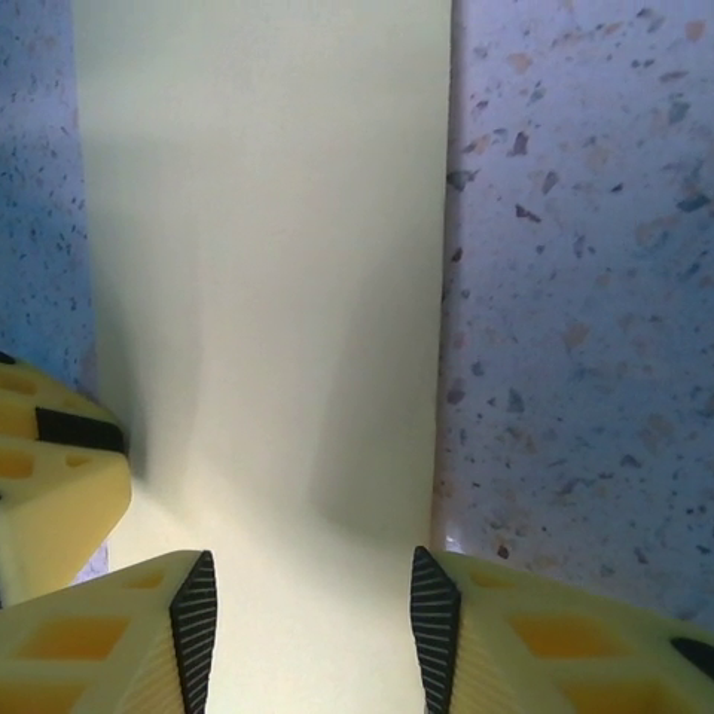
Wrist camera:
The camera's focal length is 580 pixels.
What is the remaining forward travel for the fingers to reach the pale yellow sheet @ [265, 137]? 5.1 cm
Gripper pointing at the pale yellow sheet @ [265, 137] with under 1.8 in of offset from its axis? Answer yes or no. no
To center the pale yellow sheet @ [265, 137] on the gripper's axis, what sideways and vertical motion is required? left by 0.9 cm and up by 6.2 cm
